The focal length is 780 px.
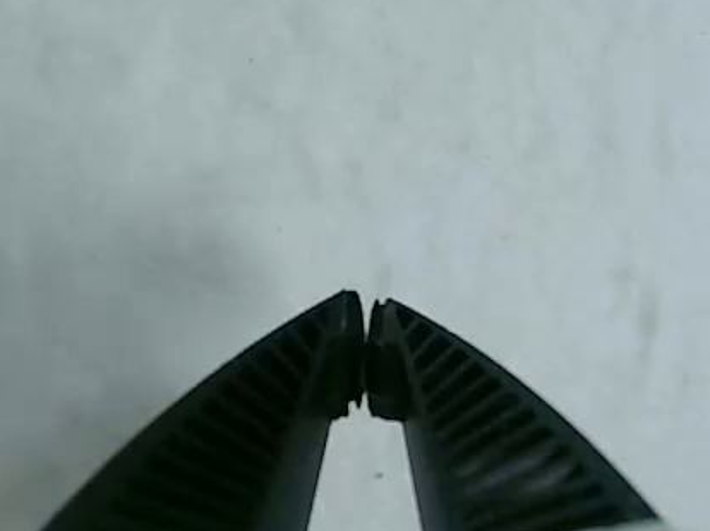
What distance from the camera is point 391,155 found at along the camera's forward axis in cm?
17.4

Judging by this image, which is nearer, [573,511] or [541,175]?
[573,511]

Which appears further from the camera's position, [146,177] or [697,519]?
[697,519]

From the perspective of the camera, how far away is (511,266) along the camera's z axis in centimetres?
18.2

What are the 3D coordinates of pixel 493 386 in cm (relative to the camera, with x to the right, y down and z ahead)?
(1.9, 1.7, 10.7)

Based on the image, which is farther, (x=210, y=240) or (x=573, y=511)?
(x=210, y=240)

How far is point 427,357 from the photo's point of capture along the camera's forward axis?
0.384ft

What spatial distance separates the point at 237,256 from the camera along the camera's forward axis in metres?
0.160

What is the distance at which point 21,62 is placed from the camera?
149 millimetres

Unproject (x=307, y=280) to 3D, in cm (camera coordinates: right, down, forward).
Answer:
(-1.0, 0.3, 16.5)

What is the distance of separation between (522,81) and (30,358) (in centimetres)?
12.5

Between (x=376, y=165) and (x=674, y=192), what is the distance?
85 mm

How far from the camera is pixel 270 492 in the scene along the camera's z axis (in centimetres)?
9.3

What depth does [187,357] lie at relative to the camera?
6.11 inches

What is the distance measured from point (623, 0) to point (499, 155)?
0.059 m

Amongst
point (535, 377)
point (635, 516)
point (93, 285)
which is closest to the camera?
point (635, 516)

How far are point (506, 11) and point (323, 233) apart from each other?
0.244ft

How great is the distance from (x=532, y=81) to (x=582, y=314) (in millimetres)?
59

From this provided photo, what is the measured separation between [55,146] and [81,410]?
0.049 metres

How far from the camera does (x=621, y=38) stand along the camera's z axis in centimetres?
19.9

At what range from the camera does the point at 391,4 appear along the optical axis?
177 millimetres

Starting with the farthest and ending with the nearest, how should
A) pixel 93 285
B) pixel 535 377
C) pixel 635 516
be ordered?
pixel 535 377 > pixel 93 285 > pixel 635 516

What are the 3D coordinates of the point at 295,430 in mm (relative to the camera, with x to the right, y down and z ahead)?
(-8, 21, 102)
